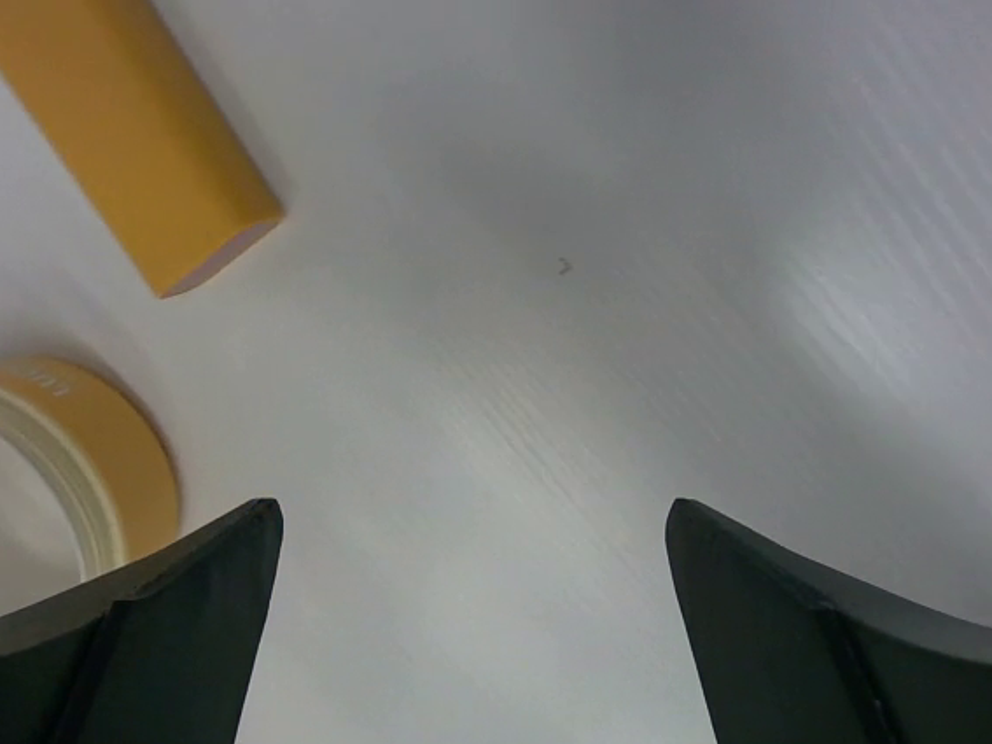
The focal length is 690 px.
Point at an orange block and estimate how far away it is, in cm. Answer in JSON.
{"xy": [97, 69], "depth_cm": 21.2}
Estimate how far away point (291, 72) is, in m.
0.22
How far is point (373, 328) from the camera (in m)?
0.25
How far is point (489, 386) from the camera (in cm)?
24.4
